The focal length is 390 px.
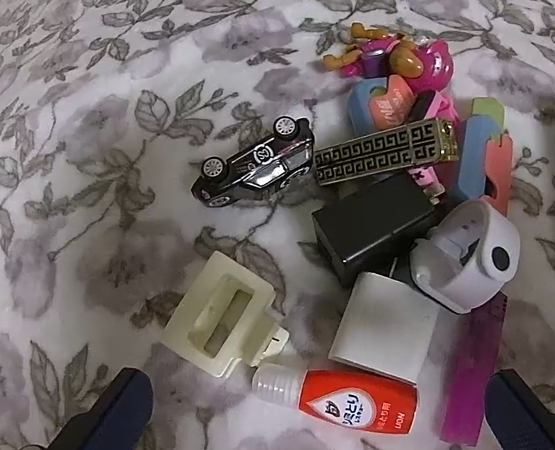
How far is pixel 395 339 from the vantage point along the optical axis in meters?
0.158

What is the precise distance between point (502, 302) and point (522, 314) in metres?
0.020

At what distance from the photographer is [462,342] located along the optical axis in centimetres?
17.5

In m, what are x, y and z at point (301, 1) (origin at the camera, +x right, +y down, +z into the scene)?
(0.015, -0.185, 0.287)

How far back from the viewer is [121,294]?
213 mm

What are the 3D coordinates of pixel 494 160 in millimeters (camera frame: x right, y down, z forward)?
(117, -38, 190)

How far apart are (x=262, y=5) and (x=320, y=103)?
13.8cm

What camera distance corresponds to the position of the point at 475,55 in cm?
25.5

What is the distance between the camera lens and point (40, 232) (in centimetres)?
24.1

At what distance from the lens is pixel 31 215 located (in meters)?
0.249

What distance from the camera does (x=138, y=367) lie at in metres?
0.193

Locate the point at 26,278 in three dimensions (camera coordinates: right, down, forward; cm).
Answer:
(-17.2, 3.2, 22.7)

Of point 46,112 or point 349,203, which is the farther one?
point 46,112

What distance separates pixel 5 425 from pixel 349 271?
23.8cm

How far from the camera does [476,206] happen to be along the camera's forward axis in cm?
15.4

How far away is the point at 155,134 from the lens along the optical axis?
260 mm

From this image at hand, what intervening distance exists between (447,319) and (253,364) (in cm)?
10.1

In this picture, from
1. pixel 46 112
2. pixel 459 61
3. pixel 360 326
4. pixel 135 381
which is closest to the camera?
pixel 135 381

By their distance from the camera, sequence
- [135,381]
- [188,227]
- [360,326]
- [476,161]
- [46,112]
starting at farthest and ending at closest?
[46,112], [188,227], [476,161], [360,326], [135,381]

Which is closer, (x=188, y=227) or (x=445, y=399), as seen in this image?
(x=445, y=399)

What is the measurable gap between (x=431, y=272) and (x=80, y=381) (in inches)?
7.71

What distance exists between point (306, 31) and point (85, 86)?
0.609 ft

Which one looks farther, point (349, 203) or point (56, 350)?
point (56, 350)
